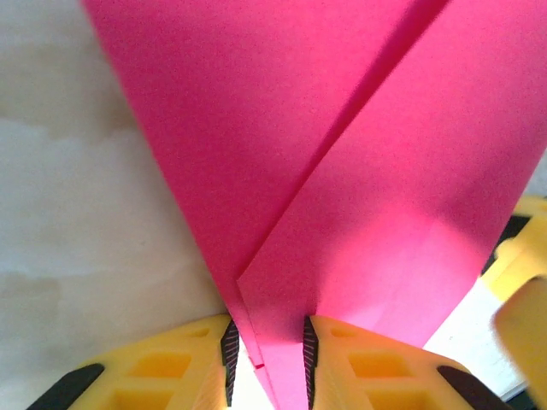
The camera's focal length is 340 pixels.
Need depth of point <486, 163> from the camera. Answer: roughly 0.092 meters
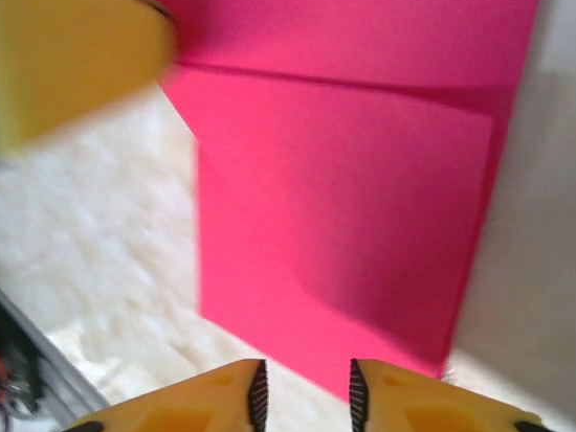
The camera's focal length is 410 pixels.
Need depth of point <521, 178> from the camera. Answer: roughly 0.080 meters
